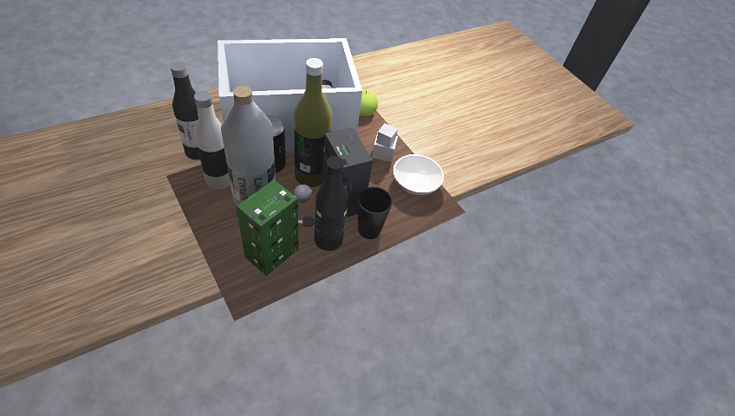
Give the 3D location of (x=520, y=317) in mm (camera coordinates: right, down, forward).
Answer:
(571, 409, 1750)

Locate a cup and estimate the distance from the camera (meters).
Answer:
(373, 204), 0.978 meters

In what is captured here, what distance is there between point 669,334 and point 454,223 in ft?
2.97

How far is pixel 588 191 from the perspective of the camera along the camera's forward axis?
219.8cm

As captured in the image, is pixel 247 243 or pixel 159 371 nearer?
pixel 247 243

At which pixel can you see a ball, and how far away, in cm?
(302,193), 99.9 cm

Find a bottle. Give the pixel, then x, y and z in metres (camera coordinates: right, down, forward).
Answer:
(331, 207), at (-0.065, -0.001, 0.849)

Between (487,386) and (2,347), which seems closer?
(2,347)

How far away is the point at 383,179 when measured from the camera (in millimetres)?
1098

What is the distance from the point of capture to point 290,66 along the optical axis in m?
1.15

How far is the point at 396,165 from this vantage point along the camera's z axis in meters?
1.09

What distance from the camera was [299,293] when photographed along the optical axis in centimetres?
170.9

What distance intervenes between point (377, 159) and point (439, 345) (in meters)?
0.82

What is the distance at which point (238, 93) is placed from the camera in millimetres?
758

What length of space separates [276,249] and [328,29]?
7.309 ft

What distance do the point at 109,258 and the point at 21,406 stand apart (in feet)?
2.85

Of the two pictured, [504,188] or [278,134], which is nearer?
[278,134]

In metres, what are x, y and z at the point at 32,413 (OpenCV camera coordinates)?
(-0.981, 0.603, 1.373)

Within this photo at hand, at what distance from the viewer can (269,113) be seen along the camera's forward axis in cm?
101.9

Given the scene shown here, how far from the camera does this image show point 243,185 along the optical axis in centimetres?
88.1
